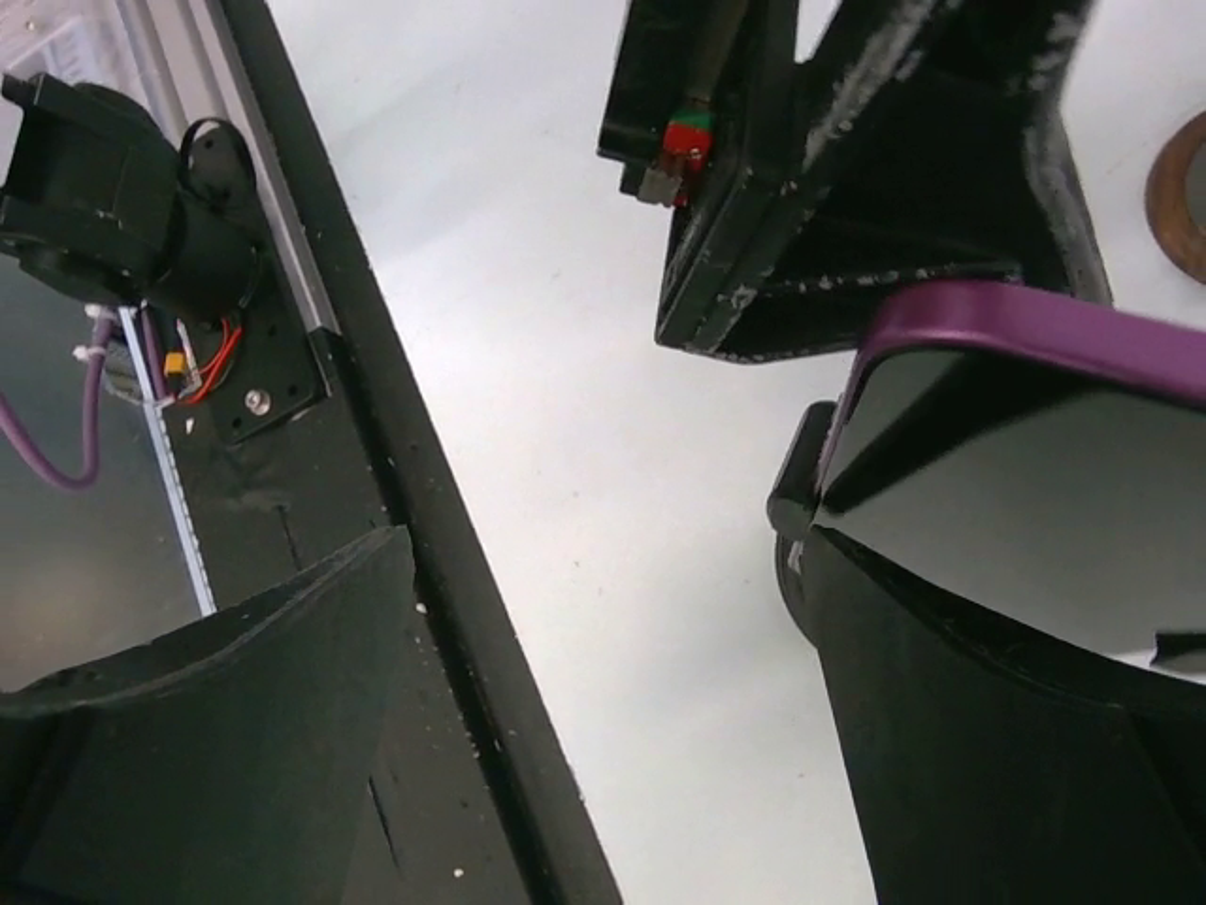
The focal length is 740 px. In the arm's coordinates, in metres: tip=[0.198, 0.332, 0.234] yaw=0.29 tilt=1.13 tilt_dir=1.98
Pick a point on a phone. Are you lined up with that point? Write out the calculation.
Phone: pixel (1018, 425)
Where the gripper would land if lowered vertically: (720, 589)
Error right in the picture ≈ 0.063 m
Error up in the picture ≈ 0.005 m
Picture right, in the arm's axes = (cos(yaw), sin(yaw)) = (cos(0.29), sin(0.29)) = (0.958, 0.286)
Picture up, in the arm's axes = (-sin(yaw), cos(yaw)) = (-0.286, 0.958)
Move = error right × picture right + error up × picture up = 0.063 × (0.958, 0.286) + 0.005 × (-0.286, 0.958) = (0.059, 0.023) m
Target = tip + move = (0.198, 0.332) + (0.059, 0.023) = (0.257, 0.355) m
Length of the move = √(0.059² + 0.023²) = 0.063 m
Lined up (within 0.02 m)? 0.063 ≥ 0.02, so no
